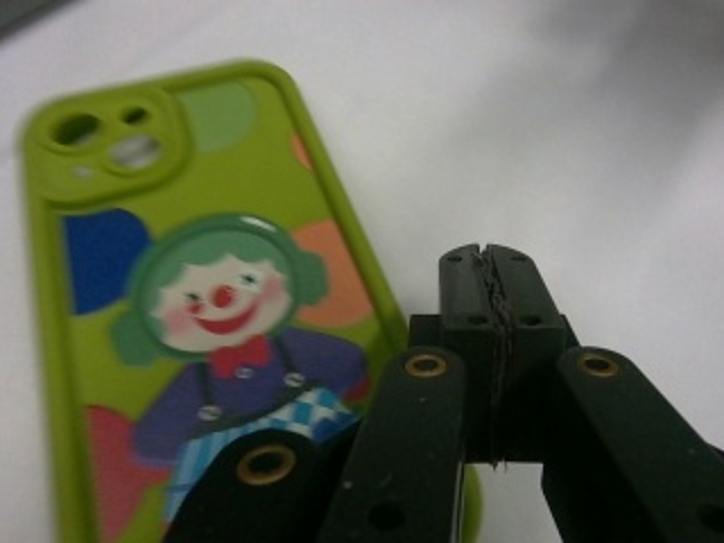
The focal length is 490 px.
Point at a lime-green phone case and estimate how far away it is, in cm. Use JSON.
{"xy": [216, 299], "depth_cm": 11.3}
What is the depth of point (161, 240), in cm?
11.9
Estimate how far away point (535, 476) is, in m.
0.112
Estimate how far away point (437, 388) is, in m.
0.068
